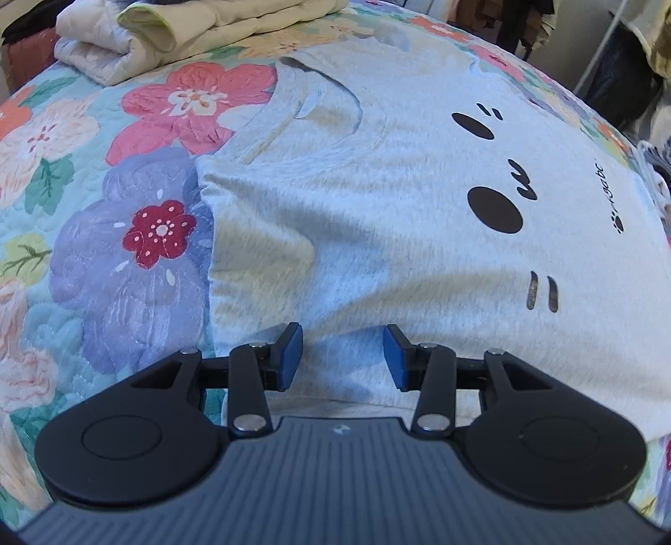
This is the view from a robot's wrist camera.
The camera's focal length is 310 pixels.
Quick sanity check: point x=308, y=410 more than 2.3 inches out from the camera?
Yes
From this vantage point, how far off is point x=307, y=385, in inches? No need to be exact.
5
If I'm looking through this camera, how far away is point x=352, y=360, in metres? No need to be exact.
0.15
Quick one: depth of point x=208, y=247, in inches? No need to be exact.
7
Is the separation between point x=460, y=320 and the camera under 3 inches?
No
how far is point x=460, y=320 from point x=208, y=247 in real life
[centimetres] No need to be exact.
15
